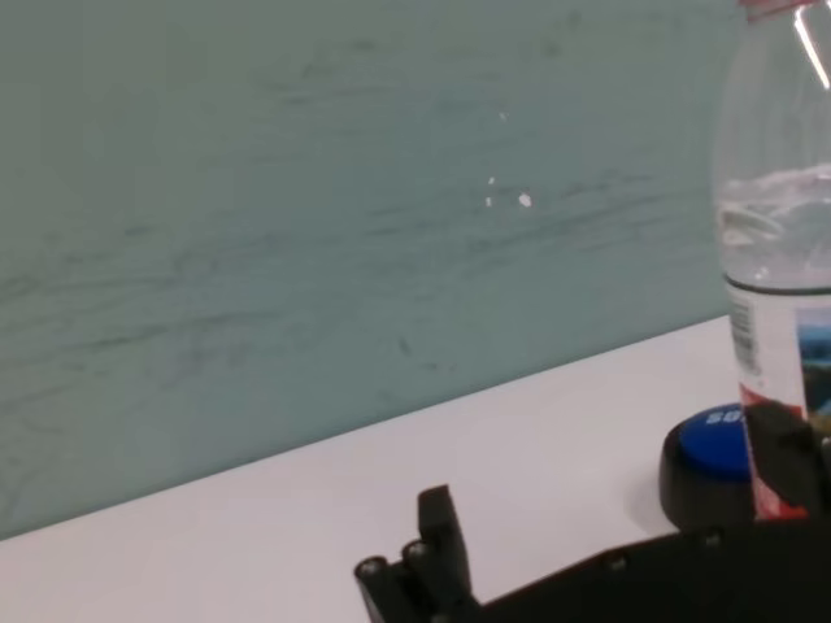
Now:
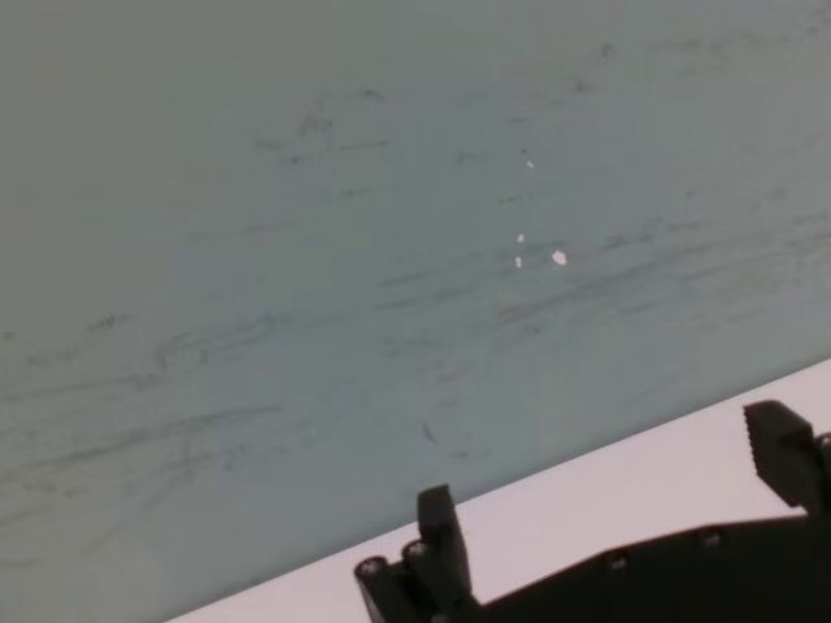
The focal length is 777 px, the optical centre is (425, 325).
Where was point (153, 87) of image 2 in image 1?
[179, 29]
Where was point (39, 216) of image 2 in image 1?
[78, 135]
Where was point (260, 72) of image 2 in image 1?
[271, 20]
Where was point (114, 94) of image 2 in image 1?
[145, 33]
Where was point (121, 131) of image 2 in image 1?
[150, 66]
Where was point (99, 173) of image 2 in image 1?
[130, 101]
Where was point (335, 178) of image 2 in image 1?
[332, 118]
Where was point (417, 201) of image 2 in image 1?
[402, 143]
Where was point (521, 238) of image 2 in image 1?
[492, 180]
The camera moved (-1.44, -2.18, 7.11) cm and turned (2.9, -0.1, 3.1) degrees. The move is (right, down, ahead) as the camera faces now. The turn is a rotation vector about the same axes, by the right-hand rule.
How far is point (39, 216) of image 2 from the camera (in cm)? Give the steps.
Same point in image 1: (78, 135)
Lens distortion: small
Without the rotation = (78, 135) rotated by (-2.9, 0.1, -3.1) degrees = (75, 195)
Parallax in x = 75 - 39 = 36 px
Pixels from centre = 75 - 425 = -350 px
Depth = (focal length · move right - pixels from centre · move ahead) / parallax = (777 · (-1.44) - (-350) · 7.11) / 36 = (-1118.88 - (-2488.5)) / 36 = 1369.62 / 36 = 38.0 cm
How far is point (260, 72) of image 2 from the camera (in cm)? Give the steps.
Same point in image 1: (271, 20)
Lens distortion: small
Without the rotation = (271, 20) rotated by (-2.9, 0.1, -3.1) degrees = (260, 73)
Parallax in y = 73 - 72 = 1 px, too small to triangulate
Depth by eye ≈ 39.7 cm
